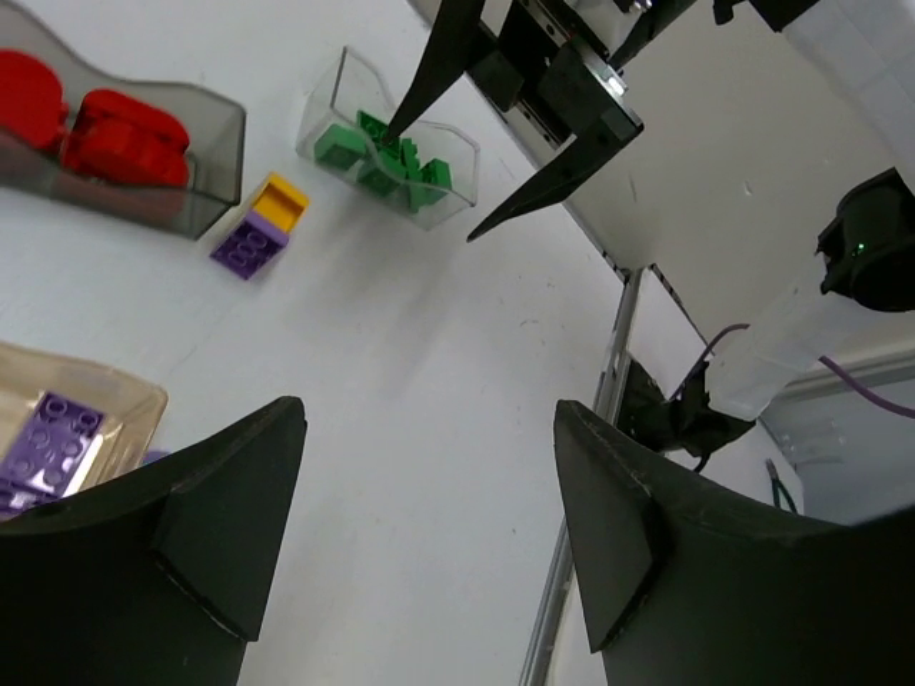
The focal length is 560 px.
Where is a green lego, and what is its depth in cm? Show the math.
Location: (340, 146)
Edges: (319, 139), (361, 157)
Span in the image = √((361 − 319)² + (157 − 139)²) = 46 px
True span ≈ 3.9 cm
Distance from the camera = focal length × true span / span in the image = 560 × 3.9 / 46 = 47.5 cm
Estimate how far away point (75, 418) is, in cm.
29.9
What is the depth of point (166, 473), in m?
0.09
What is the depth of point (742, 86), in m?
0.68
